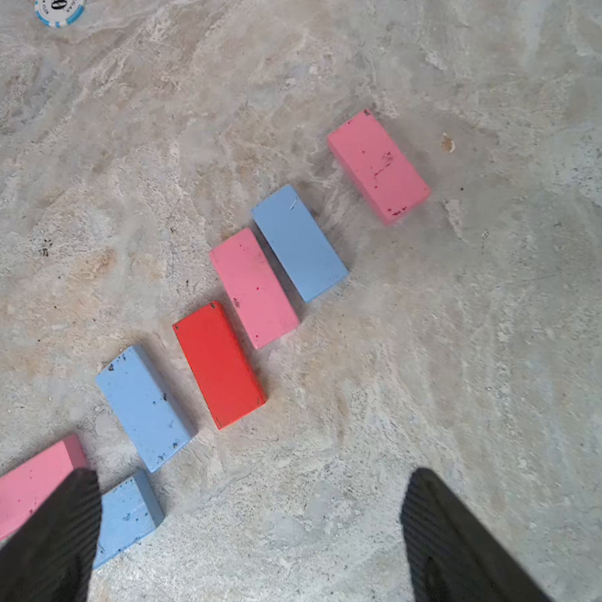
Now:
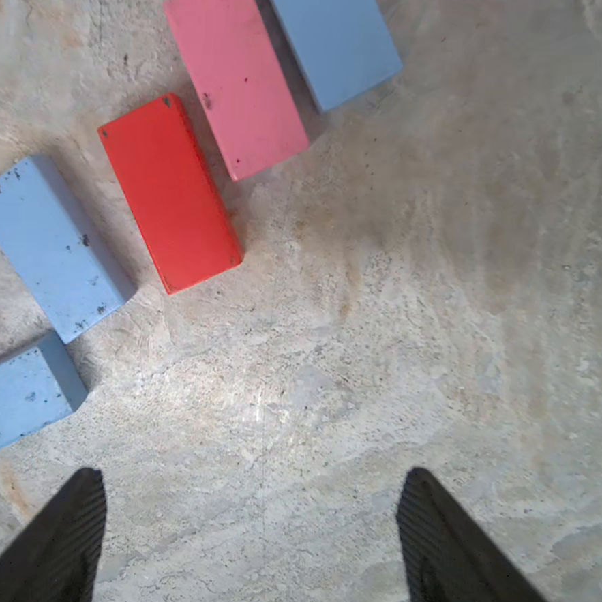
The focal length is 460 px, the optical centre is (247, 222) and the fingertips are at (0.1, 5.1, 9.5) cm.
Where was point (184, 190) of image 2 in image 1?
[226, 358]
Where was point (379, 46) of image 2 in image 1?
[332, 262]
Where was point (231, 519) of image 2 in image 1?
out of view
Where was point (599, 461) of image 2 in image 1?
[560, 547]
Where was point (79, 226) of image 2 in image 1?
[161, 388]
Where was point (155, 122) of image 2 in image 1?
[206, 318]
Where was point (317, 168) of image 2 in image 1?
[309, 336]
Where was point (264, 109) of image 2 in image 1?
[270, 304]
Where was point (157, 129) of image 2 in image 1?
[207, 322]
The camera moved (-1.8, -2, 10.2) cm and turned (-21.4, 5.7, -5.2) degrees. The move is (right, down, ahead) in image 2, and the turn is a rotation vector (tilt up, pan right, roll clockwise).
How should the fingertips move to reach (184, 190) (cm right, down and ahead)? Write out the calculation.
In image 1: (226, 358)
Lens distortion: small, but non-square pixels can throw off triangulation
Estimated depth ~ 16.1 cm
Right of the camera = (x - centre x) * depth / focal length = (184 - 247) * 16.1 / 460 = -2.2 cm
Down from the camera = (y - centre y) * depth / focal length = (190 - 222) * 16.1 / 460 = -1.1 cm
From the fingertips = (right, down, depth) - fingertips = (-2.2, -1.1, 16.1) - (0.1, 5.1, 9.5) = (-2.3, -6.2, 6.6) cm
If I closed now, would that point be between the fingertips? no
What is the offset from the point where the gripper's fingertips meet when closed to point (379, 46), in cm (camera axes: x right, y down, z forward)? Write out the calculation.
In image 1: (332, 262)
Lens distortion: small
Corrected for the turn = (332, 262) rotated by (21.4, -5.7, 5.2) degrees = (291, 93)
Disparity in x = 291 - 379 = -88 px
Pixels from centre = 291 - 247 = 44 px
Depth = (focal length * move right - pixels from centre * move ahead) / disparity = (460 * (-1.8) - 44 * 10.2) / (-88) = (-828 - 448.8) / (-88) = -1276.8 / (-88) = 14.5 cm
Right of the camera ~ 4.2 cm
Down from the camera ~ -5.2 cm
From the fingertips = (right, down, depth) - fingertips = (4.2, -5.2, 14.5) - (0.1, 5.1, 9.5) = (4.1, -10.3, 5.0) cm
If I closed now, would that point be between the fingertips? no
